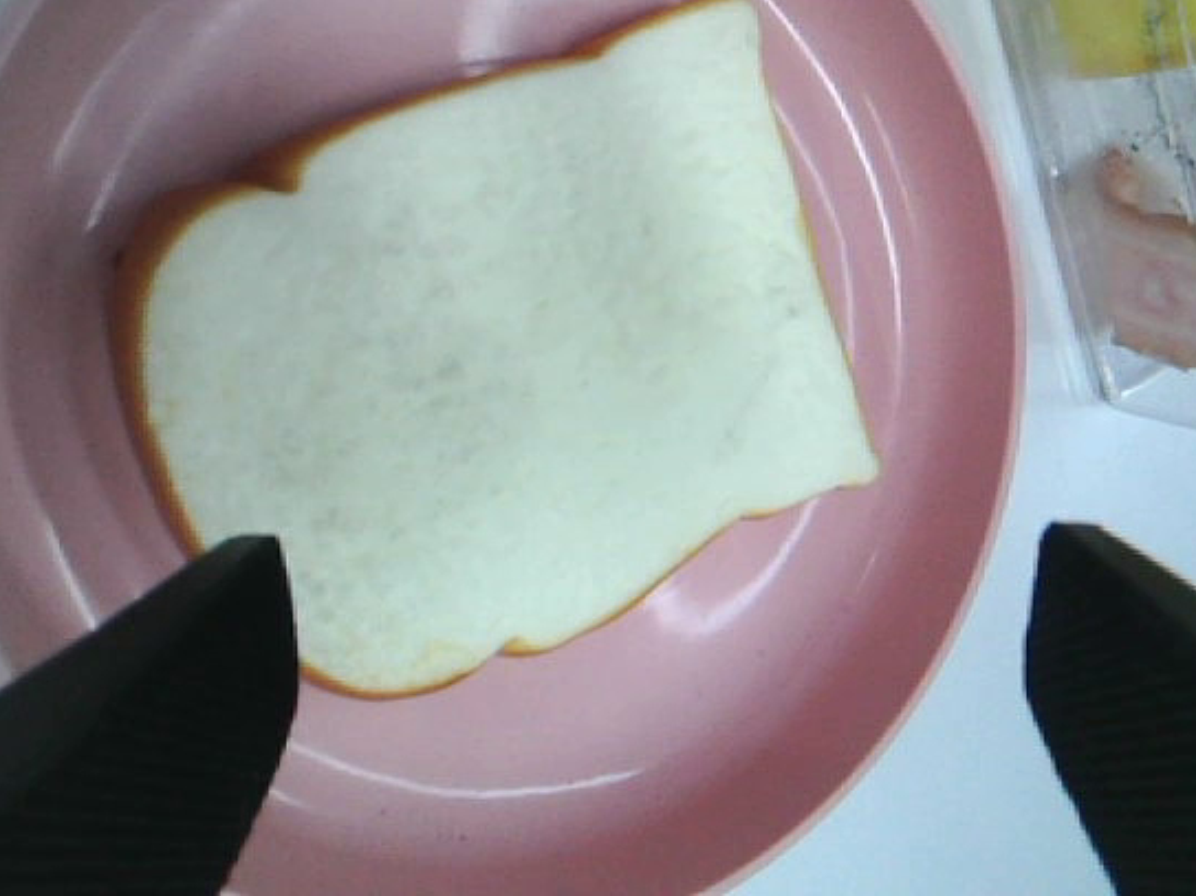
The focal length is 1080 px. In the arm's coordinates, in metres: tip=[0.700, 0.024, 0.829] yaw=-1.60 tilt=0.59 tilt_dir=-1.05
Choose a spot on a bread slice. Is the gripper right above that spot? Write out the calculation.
Bread slice: at (523, 346)
Spot straight below the gripper: (434, 478)
Gap right in the image: about 0.015 m
Gap up in the image: about 0.022 m
Image right, in the arm's axes = (cos(yaw), sin(yaw)) = (cos(-1.60), sin(-1.60)) = (-0.029, -1.000)
Image up, in the arm's axes = (-sin(yaw), cos(yaw)) = (1.000, -0.029)
Move = gap right * image right + gap up * image up = 0.015 * (-0.029, -1.000) + 0.022 * (1.000, -0.029) = (0.022, -0.016) m
Goal = tip + move = (0.700, 0.024) + (0.022, -0.016) = (0.722, 0.008) m
Length of the move = sqrt(0.022^2 + (-0.016)^2) = 0.027 m
Lined up (within 0.02 m)? 0.027 >= 0.02, so no
